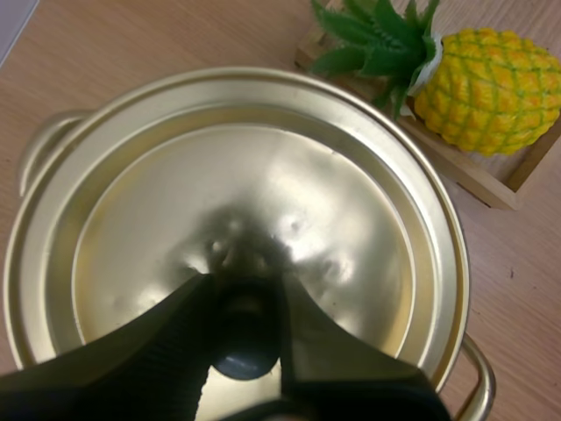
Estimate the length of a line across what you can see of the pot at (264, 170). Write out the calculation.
Real size ≈ 16.8 cm
Opposite edges: (22, 204), (466, 256)
Apparent size = √((466 - 22)² + (256 - 204)²) = 447 px
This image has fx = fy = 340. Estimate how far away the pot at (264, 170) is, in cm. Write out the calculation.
Distance from the camera = focal length · real size / apparent size = 340 · 16.8 / 447 = 12.8 cm
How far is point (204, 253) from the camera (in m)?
0.14
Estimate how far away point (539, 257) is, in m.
0.23
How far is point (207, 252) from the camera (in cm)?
13.5
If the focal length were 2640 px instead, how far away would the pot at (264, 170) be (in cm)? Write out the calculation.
Distance from the camera = focal length · real size / apparent size = 2640 · 16.8 / 447 = 99.2 cm
